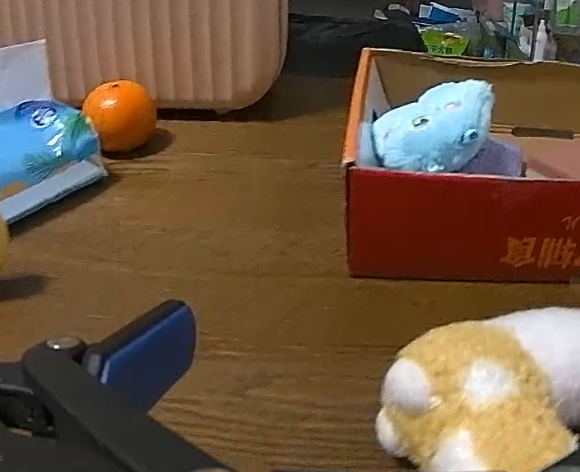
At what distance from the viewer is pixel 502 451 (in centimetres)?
18.4

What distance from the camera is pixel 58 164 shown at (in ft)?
1.34

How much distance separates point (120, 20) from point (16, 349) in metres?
0.32

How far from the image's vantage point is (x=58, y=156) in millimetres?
409

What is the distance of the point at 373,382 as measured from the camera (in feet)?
0.94

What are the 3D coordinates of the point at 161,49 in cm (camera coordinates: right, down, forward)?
(-11.6, -16.0, 51.7)

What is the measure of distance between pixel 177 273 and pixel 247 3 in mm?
251

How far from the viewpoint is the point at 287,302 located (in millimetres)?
339

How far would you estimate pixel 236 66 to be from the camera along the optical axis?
0.52 m

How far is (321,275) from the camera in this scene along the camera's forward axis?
1.175 feet

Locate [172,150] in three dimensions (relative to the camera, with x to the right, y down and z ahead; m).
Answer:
(-0.098, -0.069, 0.502)

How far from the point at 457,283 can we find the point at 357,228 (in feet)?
0.22

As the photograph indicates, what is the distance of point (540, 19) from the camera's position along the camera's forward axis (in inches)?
74.59

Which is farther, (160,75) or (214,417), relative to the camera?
(160,75)

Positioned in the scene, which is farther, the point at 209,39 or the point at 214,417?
the point at 209,39

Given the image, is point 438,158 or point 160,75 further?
point 160,75

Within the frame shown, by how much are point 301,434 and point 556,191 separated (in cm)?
17.8
